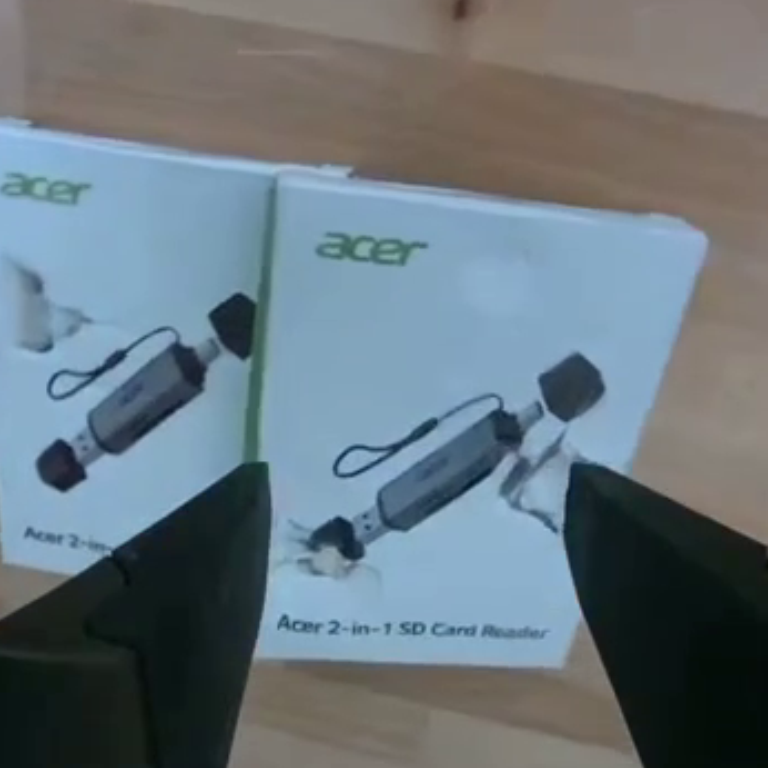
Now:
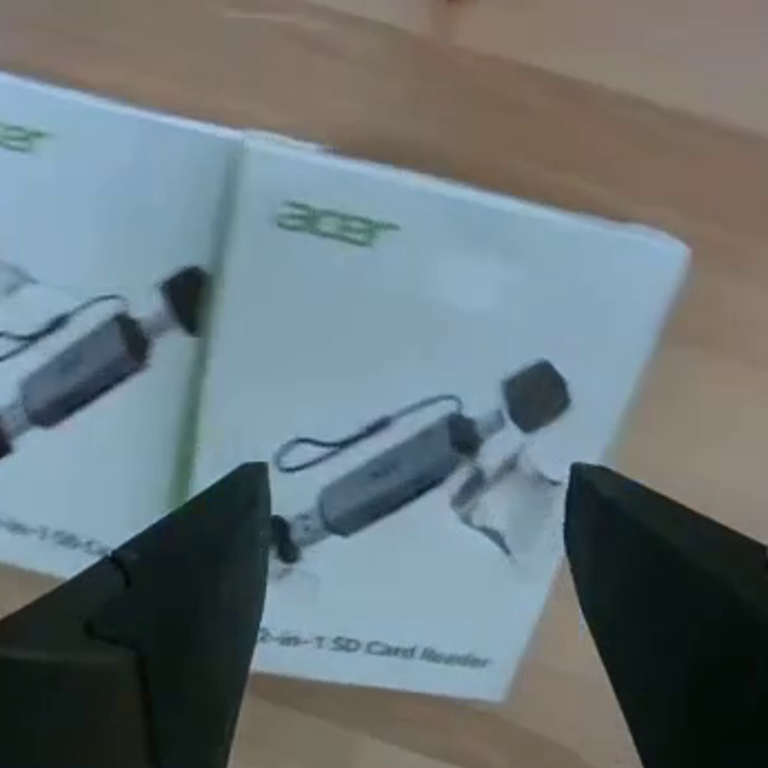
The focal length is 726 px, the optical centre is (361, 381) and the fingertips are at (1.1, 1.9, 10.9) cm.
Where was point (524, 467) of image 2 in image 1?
[566, 451]
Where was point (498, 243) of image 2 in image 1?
[522, 249]
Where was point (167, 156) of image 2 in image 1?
[204, 196]
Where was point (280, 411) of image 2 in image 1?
[335, 420]
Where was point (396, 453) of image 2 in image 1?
[444, 451]
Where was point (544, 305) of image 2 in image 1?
[572, 302]
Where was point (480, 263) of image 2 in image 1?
[507, 269]
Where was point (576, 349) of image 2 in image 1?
[605, 340]
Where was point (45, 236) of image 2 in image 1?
[98, 279]
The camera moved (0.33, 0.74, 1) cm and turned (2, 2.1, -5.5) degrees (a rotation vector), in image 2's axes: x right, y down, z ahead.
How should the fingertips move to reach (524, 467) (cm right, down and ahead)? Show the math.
Match in image 1: (566, 451)
Lens distortion: small
With the camera's turn undone = (566, 451) rotated by (-2, -2.1, 5.5) degrees = (530, 494)
Shift in y = 494 − 467 = 27 px
Pixels from centre = 494 − 381 = 113 px
Depth = (focal length × move down − pixels from centre × move ahead) ÷ shift = (726 × 0.74 − 113 × 1) ÷ 27 = (537.24 − 113) ÷ 27 = 424.24 ÷ 27 = 15.7 cm
Right of the camera = (x − centre x) × depth ÷ focal length = (524 − 361) × 15.7 ÷ 726 = 3.5 cm
Down from the camera = (y − centre y) × depth ÷ focal length = (467 − 381) × 15.7 ÷ 726 = 1.9 cm
From the fingertips = (right, down, depth) − fingertips = (3.5, 1.9, 15.7) − (1.1, 1.9, 10.9) = (2.4, 0.0, 4.8) cm
Would the fingertips close on that exact spot? no
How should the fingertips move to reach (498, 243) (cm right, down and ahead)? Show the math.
Match in image 1: (522, 249)
Lens distortion: small
With the camera's turn undone = (522, 249) rotated by (-2, -2.1, 5.5) degrees = (504, 290)
Shift in y = 290 − 243 = 47 px
Pixels from centre = 290 − 381 = -91 px
Depth = (focal length × move down − pixels from centre × move ahead) ÷ shift = (726 × 0.74 − (-91) × 1) ÷ 47 = (537.24 − (-91)) ÷ 47 = 628.24 ÷ 47 = 13.4 cm
Right of the camera = (x − centre x) × depth ÷ focal length = (498 − 361) × 13.4 ÷ 726 = 2.5 cm
Down from the camera = (y − centre y) × depth ÷ focal length = (243 − 381) × 13.4 ÷ 726 = -2.5 cm
From the fingertips = (right, down, depth) − fingertips = (2.5, -2.5, 13.4) − (1.1, 1.9, 10.9) = (1.4, -4.4, 2.5) cm
Would the fingertips close on that exact spot? no
